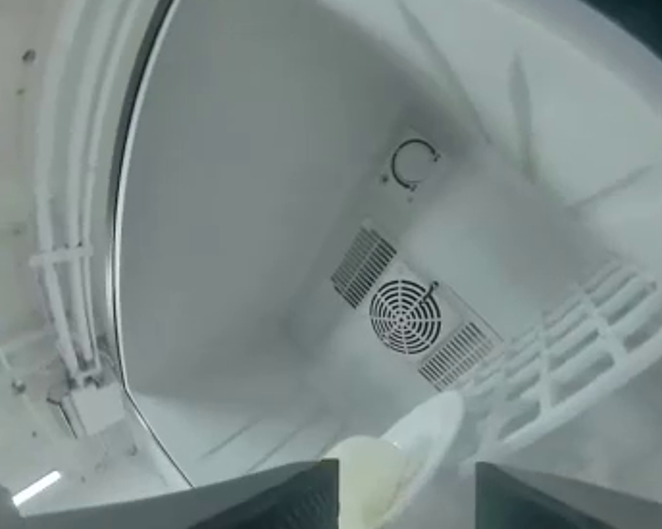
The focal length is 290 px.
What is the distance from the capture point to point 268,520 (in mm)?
63

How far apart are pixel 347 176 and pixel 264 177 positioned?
0.090 metres

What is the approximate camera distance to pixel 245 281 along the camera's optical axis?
30.2cm

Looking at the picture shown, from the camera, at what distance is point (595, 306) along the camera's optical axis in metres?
0.110

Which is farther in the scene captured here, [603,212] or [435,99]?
[435,99]

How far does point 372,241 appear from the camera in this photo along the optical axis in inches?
11.95

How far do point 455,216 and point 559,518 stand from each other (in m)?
0.239

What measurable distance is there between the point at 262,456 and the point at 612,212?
35.4 cm

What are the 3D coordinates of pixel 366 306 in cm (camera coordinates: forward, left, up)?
(32.1, -3.9, -4.7)

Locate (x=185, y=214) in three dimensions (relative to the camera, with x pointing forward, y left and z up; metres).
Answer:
(0.203, 0.101, 0.036)

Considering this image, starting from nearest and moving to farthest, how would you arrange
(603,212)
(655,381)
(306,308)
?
(603,212)
(655,381)
(306,308)

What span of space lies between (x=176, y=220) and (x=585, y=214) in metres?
0.254

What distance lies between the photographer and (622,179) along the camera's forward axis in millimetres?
55

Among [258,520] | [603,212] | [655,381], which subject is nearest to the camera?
[258,520]

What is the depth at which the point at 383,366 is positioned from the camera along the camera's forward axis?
319mm

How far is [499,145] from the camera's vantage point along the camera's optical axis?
16.5 cm

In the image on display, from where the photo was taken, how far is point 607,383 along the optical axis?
6.0cm

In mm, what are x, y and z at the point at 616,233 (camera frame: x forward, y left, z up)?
(93, -127, 21)

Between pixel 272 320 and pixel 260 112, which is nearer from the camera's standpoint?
pixel 260 112

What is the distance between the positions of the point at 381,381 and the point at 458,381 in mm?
99

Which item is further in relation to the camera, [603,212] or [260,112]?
[260,112]

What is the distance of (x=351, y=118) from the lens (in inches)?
9.13

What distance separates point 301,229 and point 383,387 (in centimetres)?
20.6
